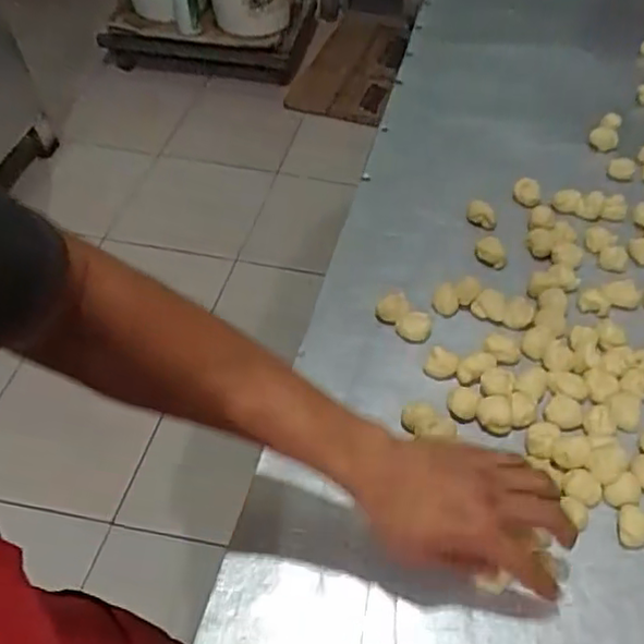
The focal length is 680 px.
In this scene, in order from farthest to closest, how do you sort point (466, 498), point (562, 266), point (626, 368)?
point (562, 266), point (626, 368), point (466, 498)

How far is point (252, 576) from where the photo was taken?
0.56 m

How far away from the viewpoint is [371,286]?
74.5cm

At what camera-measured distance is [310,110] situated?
259.1 centimetres

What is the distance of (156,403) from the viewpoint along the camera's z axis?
1.508ft

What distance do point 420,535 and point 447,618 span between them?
0.10m

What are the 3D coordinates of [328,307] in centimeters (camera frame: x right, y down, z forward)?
(1.1, -1.4, 71.3)

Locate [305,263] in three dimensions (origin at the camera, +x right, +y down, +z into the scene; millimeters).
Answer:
(-35, -164, 1935)

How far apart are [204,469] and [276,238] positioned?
1.02 metres

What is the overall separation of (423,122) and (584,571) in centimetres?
67.4

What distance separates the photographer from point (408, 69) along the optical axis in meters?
1.09

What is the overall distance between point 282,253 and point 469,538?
1546 mm

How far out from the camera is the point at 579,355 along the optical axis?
0.66m

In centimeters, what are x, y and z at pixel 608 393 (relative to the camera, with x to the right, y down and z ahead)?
(28.1, 7.0, 62.9)

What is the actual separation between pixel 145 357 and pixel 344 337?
29.8cm

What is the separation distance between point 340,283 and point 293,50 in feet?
7.11

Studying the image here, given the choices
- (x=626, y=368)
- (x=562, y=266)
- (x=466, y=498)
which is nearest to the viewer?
(x=466, y=498)

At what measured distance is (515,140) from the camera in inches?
35.20

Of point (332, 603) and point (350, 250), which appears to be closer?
point (332, 603)

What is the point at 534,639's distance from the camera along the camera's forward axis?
0.51m

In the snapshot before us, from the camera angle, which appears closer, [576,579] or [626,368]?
[576,579]

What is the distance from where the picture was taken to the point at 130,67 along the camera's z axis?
8.778ft

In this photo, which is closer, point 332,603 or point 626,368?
point 332,603
